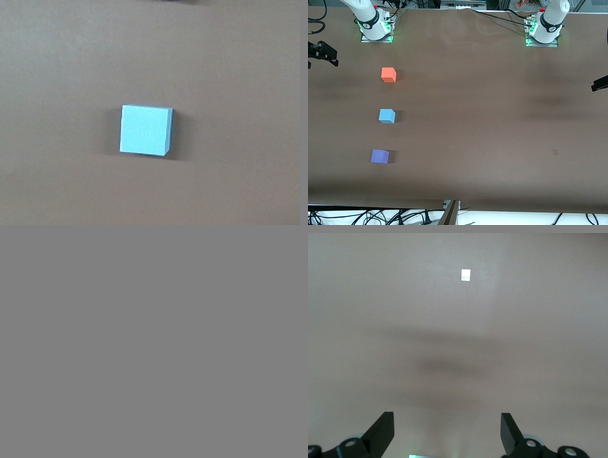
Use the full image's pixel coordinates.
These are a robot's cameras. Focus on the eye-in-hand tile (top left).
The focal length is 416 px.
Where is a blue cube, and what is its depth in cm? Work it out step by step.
Position in the image: (145, 130)
Edge pixels: (120, 129), (170, 132)
Size in pixels = √((170 − 120)² + (132 − 129)²) = 50 px
True size ≈ 6.5 cm
Distance from the camera = focal length × true size / size in pixels = 416 × 6.5 / 50 = 54.1 cm
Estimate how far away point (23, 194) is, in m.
0.62
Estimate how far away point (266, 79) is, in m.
0.57
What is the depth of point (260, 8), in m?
0.56
